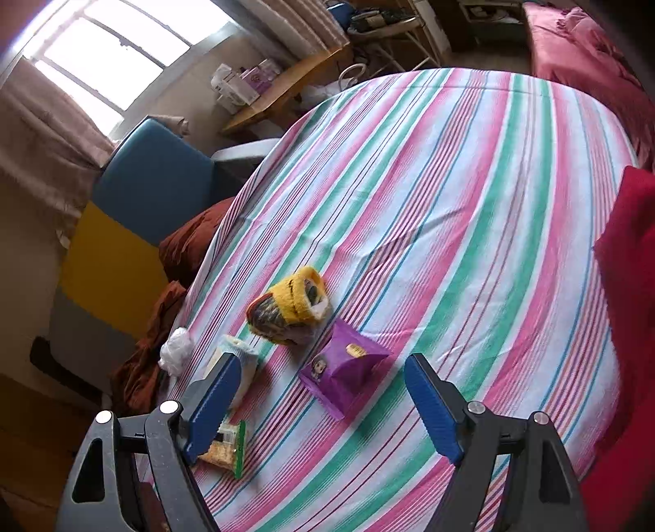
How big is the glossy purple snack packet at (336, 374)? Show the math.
Physical size ≈ 5.7 cm
Edges: (319, 400), (364, 335)
Size in pixels = √((364 - 319)² + (400 - 335)²) = 79 px
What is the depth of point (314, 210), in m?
0.299
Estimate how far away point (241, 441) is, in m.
0.202
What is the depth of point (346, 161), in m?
0.306
